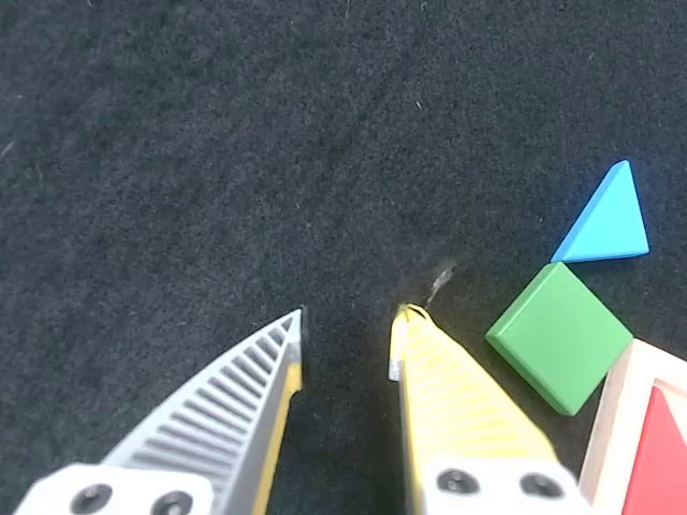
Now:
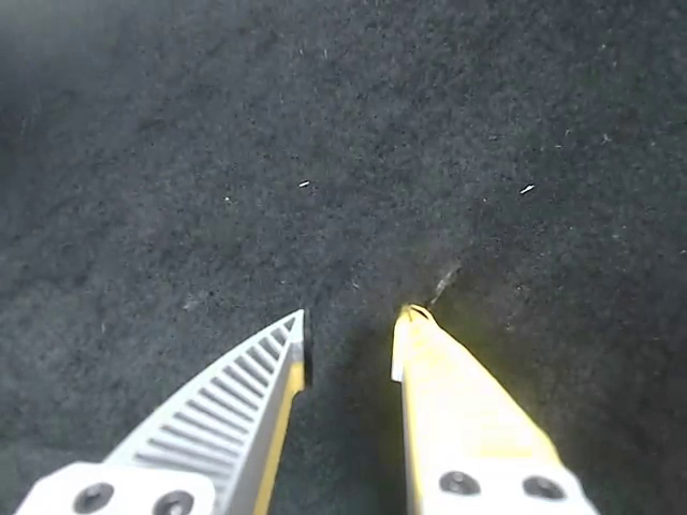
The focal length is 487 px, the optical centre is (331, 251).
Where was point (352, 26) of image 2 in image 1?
[17, 204]
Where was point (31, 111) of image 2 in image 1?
out of view
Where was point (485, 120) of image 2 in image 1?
[178, 301]
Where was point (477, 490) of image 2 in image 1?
on the gripper
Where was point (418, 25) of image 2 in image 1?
[96, 197]
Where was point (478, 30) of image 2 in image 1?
[166, 199]
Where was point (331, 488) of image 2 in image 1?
out of view
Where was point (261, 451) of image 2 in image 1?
on the gripper
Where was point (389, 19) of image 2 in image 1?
[61, 193]
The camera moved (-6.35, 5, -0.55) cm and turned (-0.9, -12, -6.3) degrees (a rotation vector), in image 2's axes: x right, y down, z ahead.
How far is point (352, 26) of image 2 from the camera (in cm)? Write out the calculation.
In image 1: (17, 204)
Lens distortion: small
With the camera's turn undone = (17, 204) rotated by (0.9, 12, 6.3) degrees = (152, 176)
Shift in x = 152 - 352 = -200 px
Pixels from centre = 152 - 331 = -179 px
Depth = (focal length * move right - pixels from centre * move ahead) / shift = (487 * (-6.35) - (-179) * (-0.55)) / (-200) = (-3092.45 - 98.45) / (-200) = -3190.9 / (-200) = 16.0 cm
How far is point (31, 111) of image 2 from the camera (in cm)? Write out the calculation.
In image 1: out of view, so can't triangulate
Estimated depth ≈ 15.9 cm
